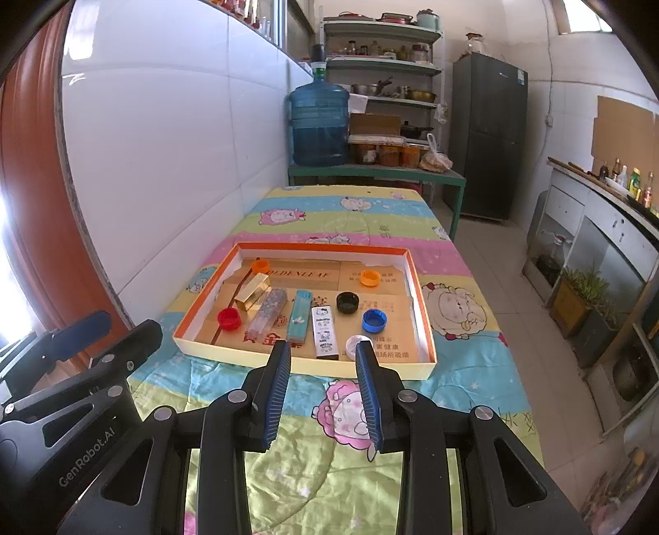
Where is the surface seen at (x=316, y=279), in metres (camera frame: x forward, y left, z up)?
(0.396, 0.015, 0.002)

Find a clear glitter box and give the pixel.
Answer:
(268, 310)

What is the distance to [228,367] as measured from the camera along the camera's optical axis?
267 mm

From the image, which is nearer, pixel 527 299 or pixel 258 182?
pixel 258 182

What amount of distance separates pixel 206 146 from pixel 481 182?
207.9cm

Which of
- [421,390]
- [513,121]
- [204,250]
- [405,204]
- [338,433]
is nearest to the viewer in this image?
[338,433]

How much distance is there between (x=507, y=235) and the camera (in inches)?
67.55

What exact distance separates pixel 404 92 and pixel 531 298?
1824mm

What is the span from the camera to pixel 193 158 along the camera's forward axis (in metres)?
0.389

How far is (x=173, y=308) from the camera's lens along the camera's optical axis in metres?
0.348

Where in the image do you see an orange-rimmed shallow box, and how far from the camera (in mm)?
[424,312], 296 mm

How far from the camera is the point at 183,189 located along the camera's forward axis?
0.378m

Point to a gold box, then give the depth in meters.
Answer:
(252, 293), 0.339 meters

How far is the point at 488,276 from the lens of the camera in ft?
4.176

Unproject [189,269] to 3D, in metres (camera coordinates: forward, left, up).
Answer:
(0.419, 0.252, 0.020)

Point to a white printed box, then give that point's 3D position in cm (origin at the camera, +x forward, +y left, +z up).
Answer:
(324, 332), at (29.5, 0.2, -6.1)

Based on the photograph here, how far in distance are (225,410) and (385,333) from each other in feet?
0.855

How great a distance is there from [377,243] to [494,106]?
6.339 ft

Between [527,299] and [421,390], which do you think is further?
[527,299]

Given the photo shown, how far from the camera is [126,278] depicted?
0.267 meters

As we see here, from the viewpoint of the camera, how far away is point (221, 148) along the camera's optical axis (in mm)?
485

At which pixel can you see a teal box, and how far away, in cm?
[299,316], 31.7 cm
